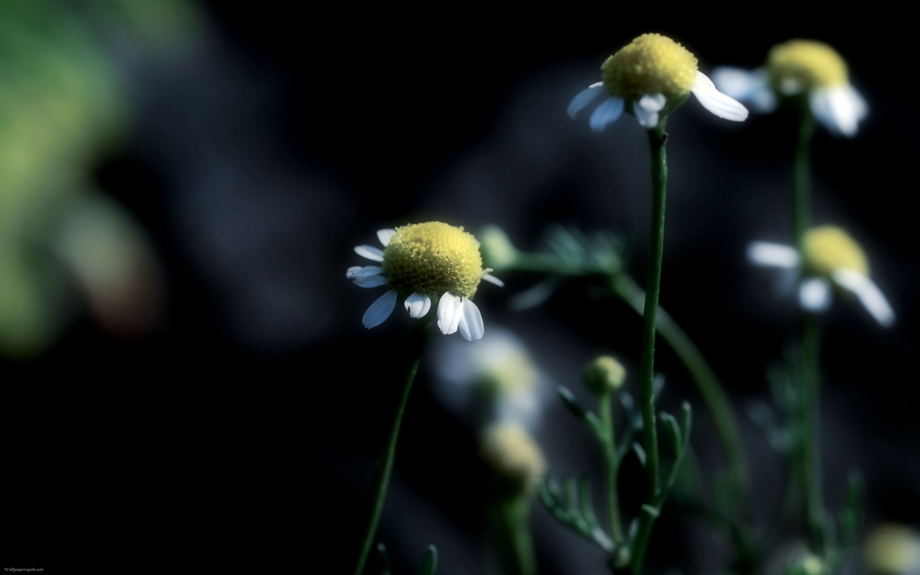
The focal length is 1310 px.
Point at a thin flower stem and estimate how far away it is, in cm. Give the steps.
Location: (808, 346)
Endpoints: (800, 103), (819, 552)
Size in pixels = √((819 - 800)² + (552 - 103)²) = 449 px
Actual size ≈ 5.0 cm
Depth = focal length × actual size / size in pixels = 1310 × 5.0 / 449 = 14.6 cm
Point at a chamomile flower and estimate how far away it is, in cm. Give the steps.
Location: (652, 86)
Endpoints: (573, 98), (739, 102)
Size in pixels = √((739 - 573)² + (102 - 98)²) = 166 px
Actual size ≈ 1.4 cm
Depth = focal length × actual size / size in pixels = 1310 × 1.4 / 166 = 11.0 cm
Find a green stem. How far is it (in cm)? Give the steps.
Location: (648, 331)
Endpoints: (637, 574), (662, 118)
Size in pixels = √((662 - 637)² + (574 - 118)²) = 457 px
Actual size ≈ 3.6 cm
Depth = focal length × actual size / size in pixels = 1310 × 3.6 / 457 = 10.3 cm
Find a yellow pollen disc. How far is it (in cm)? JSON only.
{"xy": [432, 260], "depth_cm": 11.2}
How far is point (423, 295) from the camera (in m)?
0.112
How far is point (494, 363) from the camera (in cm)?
17.7
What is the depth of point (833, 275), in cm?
15.9
